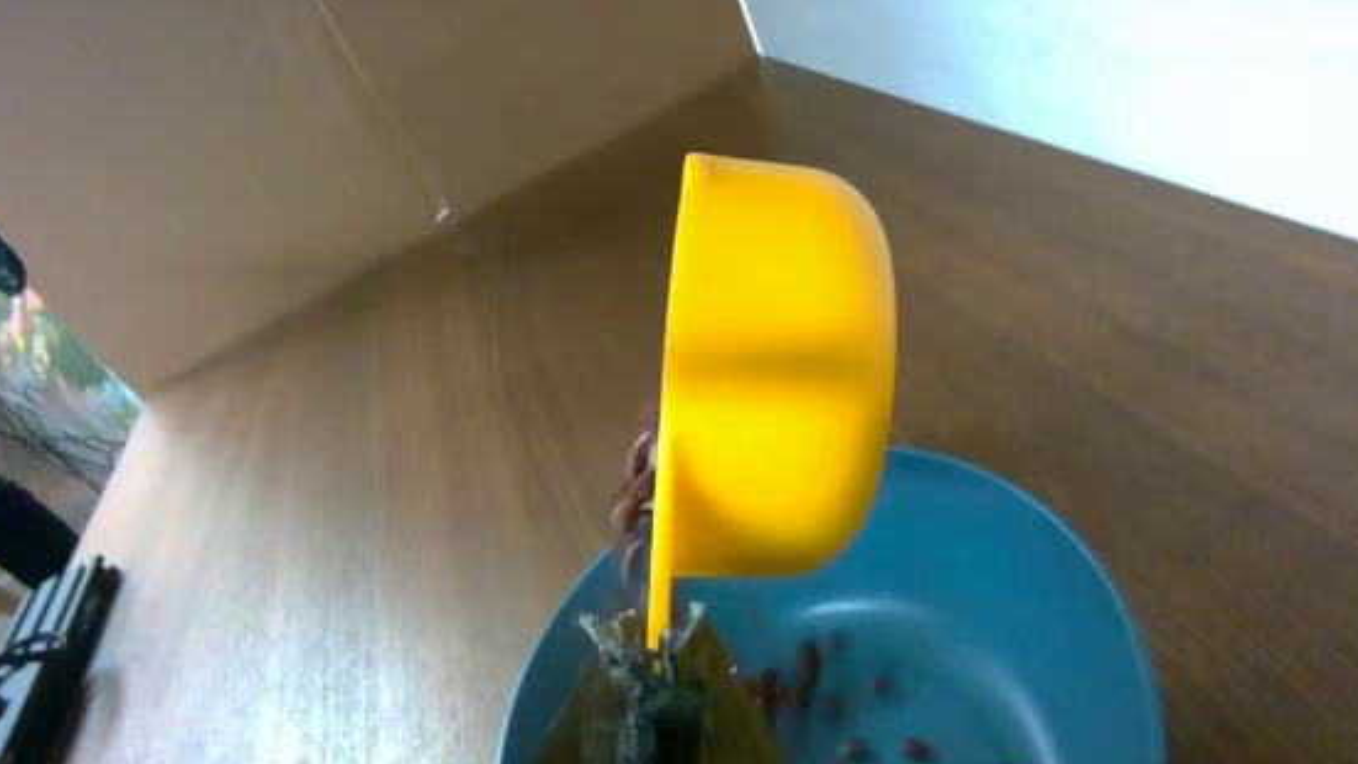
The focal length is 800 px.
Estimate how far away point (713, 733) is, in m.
0.065
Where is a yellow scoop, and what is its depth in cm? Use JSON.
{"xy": [780, 363], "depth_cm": 9.7}
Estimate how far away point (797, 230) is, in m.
0.104
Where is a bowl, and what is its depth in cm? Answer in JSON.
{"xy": [964, 619], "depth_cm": 25.1}
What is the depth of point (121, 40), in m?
0.749
